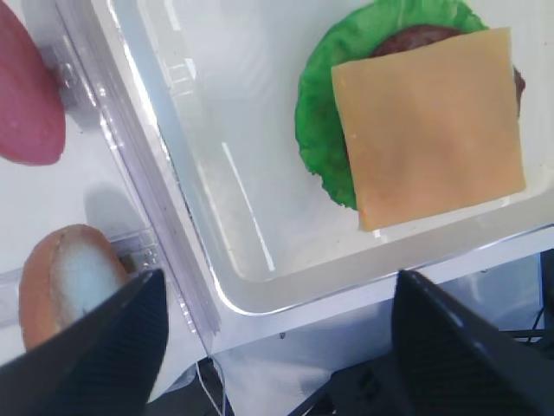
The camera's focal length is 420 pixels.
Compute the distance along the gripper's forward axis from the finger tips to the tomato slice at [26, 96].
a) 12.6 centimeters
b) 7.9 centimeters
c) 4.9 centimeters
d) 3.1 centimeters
b)
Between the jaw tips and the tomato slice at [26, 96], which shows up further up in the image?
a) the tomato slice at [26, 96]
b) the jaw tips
a)
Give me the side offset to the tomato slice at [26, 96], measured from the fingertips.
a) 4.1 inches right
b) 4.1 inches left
b)
